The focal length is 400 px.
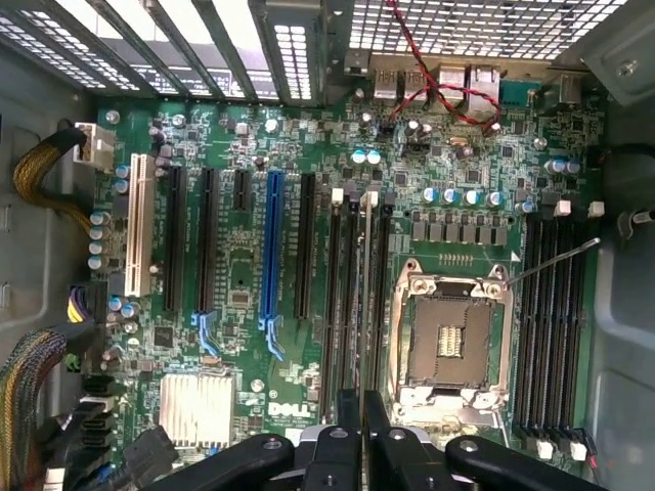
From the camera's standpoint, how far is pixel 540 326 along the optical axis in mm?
251

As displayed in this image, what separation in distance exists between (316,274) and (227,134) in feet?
0.345

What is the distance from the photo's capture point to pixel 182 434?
248 mm

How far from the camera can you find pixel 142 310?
10.08 inches

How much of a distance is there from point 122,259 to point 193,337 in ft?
0.220

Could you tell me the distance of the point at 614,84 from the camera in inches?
7.86

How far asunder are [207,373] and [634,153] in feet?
0.937

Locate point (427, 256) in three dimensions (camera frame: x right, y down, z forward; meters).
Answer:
(0.064, 0.004, 0.256)

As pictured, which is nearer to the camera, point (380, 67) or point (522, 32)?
point (522, 32)

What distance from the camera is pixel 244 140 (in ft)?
0.834

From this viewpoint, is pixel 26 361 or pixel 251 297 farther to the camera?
pixel 251 297

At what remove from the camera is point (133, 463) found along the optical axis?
0.202m

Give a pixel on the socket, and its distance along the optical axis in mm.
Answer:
(450,338), 256 mm

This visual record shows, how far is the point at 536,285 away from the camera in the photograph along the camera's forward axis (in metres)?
0.256

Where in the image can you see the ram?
(365, 306)

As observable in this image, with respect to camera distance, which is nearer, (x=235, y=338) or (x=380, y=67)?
(x=380, y=67)

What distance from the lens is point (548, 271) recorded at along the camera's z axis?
252mm

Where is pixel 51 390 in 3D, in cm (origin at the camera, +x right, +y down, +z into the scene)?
(-16.7, 8.5, 24.2)
